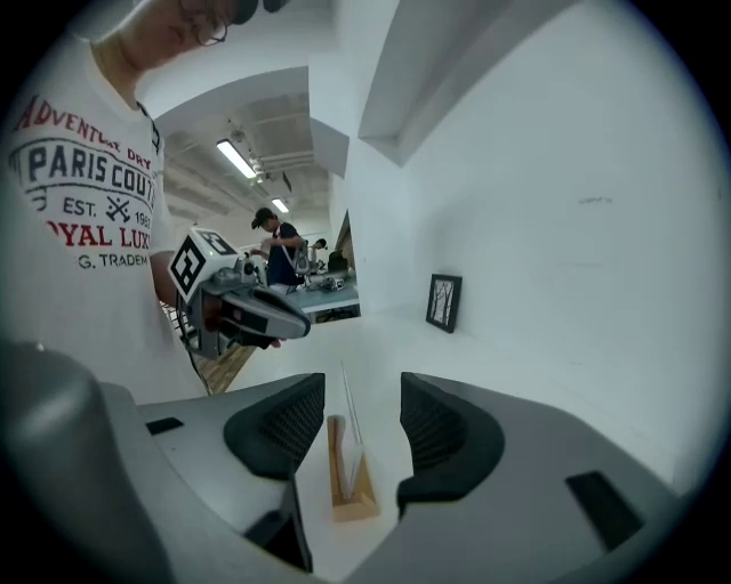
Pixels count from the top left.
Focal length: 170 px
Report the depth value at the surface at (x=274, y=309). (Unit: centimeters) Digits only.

19.1

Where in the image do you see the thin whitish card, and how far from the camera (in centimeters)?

(x=342, y=439), 19.1 centimeters

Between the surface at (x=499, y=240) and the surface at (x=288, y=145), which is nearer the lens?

surface at (x=499, y=240)

